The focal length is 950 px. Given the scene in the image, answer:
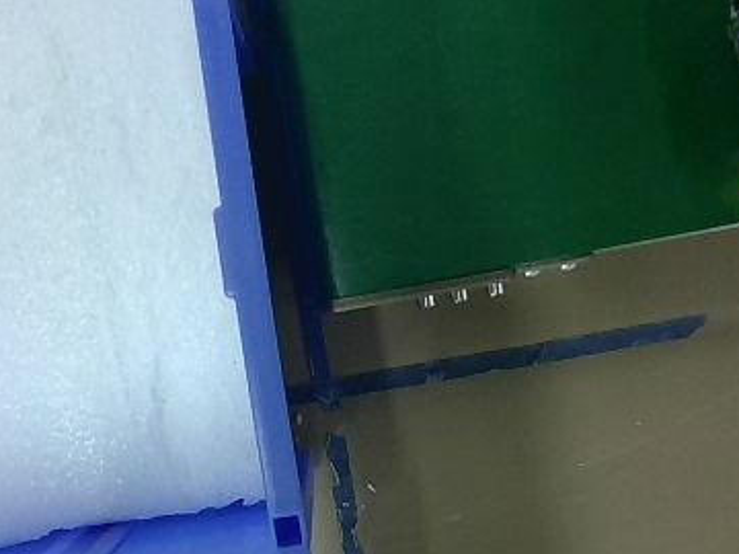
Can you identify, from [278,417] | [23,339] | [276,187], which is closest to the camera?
[278,417]

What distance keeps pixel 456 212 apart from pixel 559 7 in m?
0.09

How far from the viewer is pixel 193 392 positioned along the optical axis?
0.41m

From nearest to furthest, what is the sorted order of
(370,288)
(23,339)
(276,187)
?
(370,288) → (23,339) → (276,187)

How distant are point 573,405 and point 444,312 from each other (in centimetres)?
7.7

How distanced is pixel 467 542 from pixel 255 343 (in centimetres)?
19.5

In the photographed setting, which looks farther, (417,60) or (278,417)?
(417,60)

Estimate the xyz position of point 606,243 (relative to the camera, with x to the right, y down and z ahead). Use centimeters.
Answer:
(9.4, -1.3, 38.2)

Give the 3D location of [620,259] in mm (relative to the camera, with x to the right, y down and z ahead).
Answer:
(120, -8, 459)

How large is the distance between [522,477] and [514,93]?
0.18 m

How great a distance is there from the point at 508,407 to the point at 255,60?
0.20 meters

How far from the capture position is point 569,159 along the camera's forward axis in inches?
14.99

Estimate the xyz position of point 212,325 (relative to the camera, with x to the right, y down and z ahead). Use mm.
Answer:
(-69, 21, 415)

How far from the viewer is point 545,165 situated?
38.0 centimetres

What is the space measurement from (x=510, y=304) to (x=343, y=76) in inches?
5.58

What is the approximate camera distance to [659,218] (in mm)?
383

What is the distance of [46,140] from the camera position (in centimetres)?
41.3

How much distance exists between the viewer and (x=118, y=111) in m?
0.41

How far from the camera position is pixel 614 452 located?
45.7 centimetres

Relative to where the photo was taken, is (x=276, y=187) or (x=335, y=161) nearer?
(x=335, y=161)

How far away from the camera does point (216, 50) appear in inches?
12.34

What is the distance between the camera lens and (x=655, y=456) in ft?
1.50

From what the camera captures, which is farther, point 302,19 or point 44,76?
point 44,76
